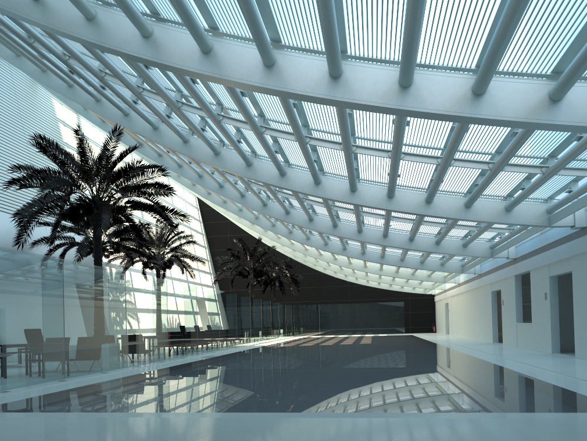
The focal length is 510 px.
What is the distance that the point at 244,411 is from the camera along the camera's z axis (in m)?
6.23

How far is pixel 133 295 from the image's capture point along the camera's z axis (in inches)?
564

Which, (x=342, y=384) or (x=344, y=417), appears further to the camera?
(x=342, y=384)

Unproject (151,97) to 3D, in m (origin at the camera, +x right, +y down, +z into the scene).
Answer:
(-3.03, -2.56, 11.49)

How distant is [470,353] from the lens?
15.9m

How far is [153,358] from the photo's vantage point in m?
15.1

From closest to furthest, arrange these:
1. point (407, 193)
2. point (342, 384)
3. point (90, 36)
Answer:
point (90, 36) → point (342, 384) → point (407, 193)

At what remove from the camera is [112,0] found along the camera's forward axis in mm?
8291

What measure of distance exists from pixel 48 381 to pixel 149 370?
3.03 m

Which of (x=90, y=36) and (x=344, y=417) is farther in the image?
(x=90, y=36)

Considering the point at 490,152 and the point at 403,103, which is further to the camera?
the point at 490,152

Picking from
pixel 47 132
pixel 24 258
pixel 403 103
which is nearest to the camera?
pixel 403 103

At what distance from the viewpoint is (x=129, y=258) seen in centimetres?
2309

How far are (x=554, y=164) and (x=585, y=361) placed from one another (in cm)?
541

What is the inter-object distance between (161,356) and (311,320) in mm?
27391

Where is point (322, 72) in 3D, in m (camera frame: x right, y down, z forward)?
(0.40, -1.99, 7.48)

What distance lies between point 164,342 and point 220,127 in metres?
7.96

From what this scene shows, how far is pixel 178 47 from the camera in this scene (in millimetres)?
7905

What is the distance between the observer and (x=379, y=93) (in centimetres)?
729

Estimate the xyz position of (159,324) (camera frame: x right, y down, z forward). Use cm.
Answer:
(-427, 329, 1581)

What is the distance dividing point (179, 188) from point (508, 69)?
37.9 m

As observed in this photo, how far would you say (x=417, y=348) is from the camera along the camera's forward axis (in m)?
19.9

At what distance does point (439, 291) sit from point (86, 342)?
31.8m
